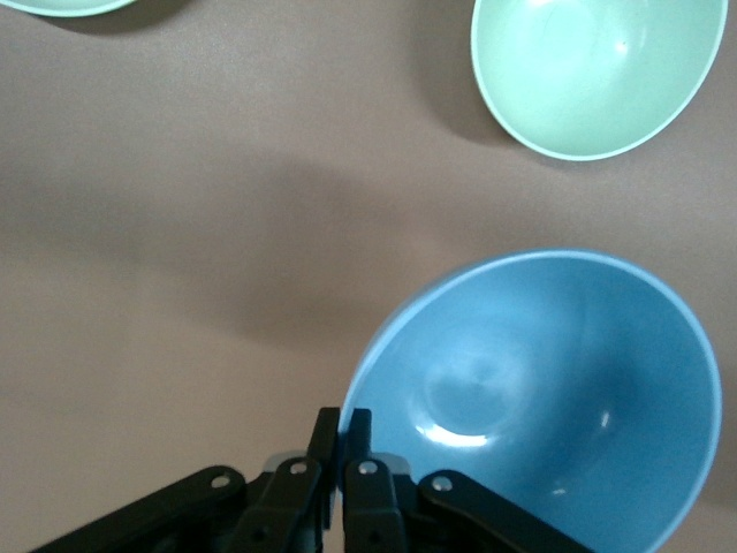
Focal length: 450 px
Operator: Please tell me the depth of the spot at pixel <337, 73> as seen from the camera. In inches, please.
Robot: 11.4 in
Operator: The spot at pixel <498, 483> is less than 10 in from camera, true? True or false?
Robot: True
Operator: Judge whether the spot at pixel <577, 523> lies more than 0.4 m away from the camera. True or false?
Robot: False
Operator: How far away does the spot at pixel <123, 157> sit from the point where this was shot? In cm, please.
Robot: 30.3 cm
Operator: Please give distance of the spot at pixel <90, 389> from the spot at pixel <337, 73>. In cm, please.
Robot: 31.2 cm
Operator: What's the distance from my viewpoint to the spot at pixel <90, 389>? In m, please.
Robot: 0.358 m
